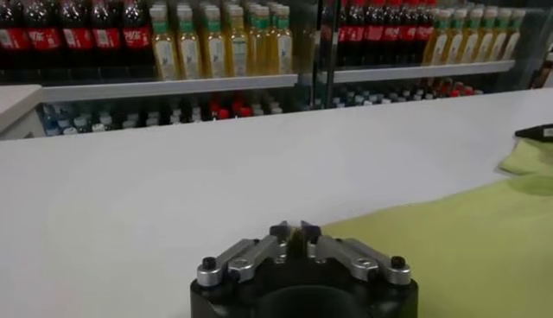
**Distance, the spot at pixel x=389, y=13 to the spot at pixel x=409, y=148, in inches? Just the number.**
32.0

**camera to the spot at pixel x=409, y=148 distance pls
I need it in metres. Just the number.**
0.357

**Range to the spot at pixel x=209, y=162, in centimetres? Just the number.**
31.4

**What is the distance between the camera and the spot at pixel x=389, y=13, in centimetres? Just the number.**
96.7

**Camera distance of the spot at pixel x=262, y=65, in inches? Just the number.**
36.1

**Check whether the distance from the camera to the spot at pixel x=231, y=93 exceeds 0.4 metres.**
yep

